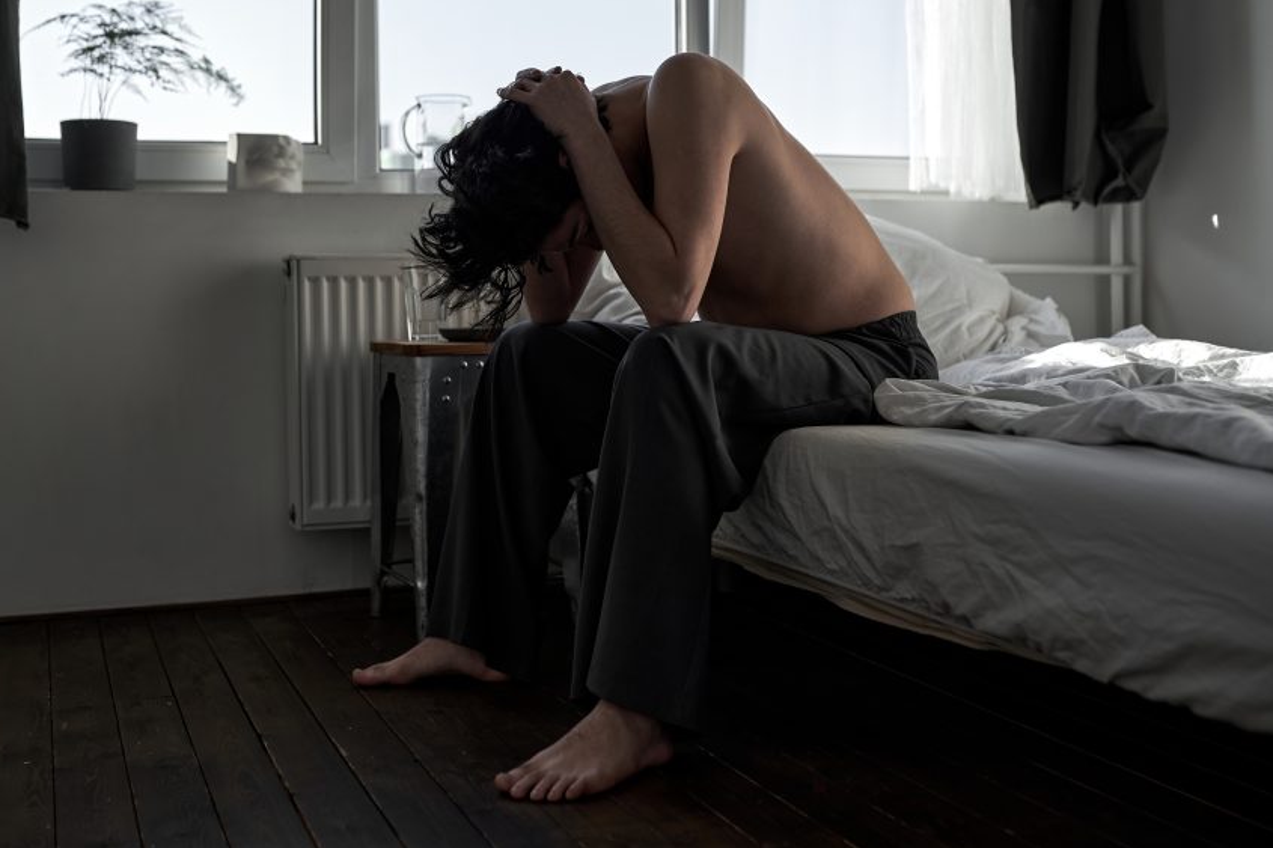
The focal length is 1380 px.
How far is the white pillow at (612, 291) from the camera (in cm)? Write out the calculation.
Edge pixels: (570, 317), (645, 317)
Physical span ≈ 13.7 cm
Span in the image = 645 − 570 = 75 px
Distance = focal length × physical span / span in the image = 1380 × 13.7 / 75 = 252.1 cm
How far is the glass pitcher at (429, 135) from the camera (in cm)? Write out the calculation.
Edge pixels: (468, 96), (413, 173)
Physical span ≈ 18.6 cm
Span in the image = √((468 − 413)² + (173 − 96)²) = 95 px
Distance = focal length × physical span / span in the image = 1380 × 18.6 / 95 = 270.2 cm
